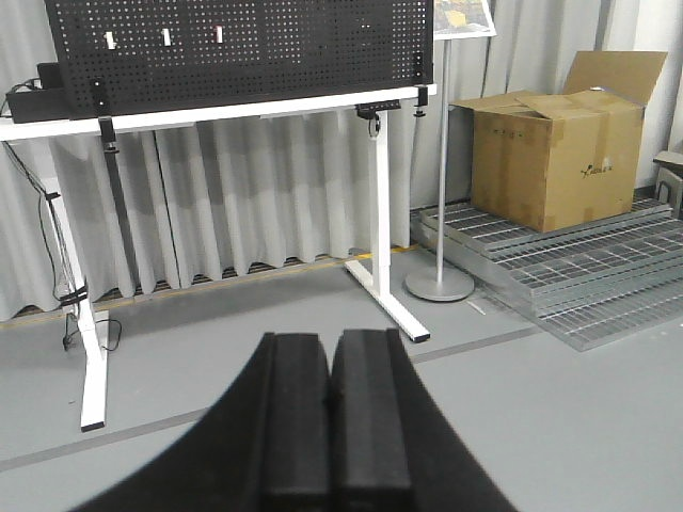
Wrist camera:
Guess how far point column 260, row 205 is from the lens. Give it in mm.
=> About 2231 mm.
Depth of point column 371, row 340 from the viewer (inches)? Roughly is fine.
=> About 4 in.
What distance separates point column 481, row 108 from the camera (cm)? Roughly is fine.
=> Roughly 230 cm from the viewpoint.
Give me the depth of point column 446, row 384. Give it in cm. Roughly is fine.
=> Around 158 cm.
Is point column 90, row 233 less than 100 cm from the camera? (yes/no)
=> No
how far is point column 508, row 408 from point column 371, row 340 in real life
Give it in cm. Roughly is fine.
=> Around 152 cm, point to point.
